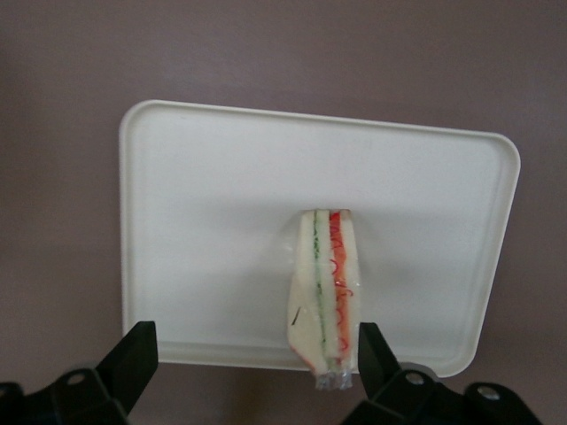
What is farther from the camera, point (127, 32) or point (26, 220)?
point (26, 220)

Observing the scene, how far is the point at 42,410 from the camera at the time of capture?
0.319 ft

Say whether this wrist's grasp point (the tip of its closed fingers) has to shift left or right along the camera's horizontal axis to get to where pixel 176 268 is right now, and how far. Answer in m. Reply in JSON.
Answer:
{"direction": "left", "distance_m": 0.099}

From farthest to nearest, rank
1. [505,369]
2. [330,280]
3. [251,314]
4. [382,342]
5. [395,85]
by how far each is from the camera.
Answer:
[505,369] → [251,314] → [395,85] → [330,280] → [382,342]

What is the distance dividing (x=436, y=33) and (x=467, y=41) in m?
0.030

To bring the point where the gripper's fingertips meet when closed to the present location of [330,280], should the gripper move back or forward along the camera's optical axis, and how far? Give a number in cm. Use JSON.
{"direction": "forward", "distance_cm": 13.0}

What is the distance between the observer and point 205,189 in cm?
33.2

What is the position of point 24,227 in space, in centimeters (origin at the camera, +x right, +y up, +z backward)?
(-25.8, -1.0, -33.6)

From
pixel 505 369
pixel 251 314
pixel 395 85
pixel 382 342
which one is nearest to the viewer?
pixel 382 342

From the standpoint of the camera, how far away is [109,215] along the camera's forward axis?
0.337 metres

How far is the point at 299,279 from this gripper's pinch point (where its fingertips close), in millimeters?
146

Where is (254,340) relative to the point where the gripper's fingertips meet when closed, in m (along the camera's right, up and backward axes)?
(-0.021, -0.080, -0.206)

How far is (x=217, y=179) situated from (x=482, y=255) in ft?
0.928

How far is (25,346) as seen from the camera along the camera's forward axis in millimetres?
365

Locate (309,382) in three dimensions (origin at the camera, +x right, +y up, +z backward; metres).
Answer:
(0.027, -0.186, -0.385)

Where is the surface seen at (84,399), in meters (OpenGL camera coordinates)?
(-0.056, -0.050, -0.094)

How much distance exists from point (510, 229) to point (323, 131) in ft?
0.720

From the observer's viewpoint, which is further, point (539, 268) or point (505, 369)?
point (505, 369)

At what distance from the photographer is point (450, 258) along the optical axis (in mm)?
357

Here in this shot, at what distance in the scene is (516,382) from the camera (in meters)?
0.394

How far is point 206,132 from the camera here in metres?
0.320

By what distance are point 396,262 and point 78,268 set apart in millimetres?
326

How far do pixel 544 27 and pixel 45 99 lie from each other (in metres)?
0.457

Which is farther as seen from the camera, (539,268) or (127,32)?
(539,268)

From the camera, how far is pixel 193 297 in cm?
35.6

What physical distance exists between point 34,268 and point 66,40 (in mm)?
222

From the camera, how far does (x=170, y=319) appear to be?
0.360 m
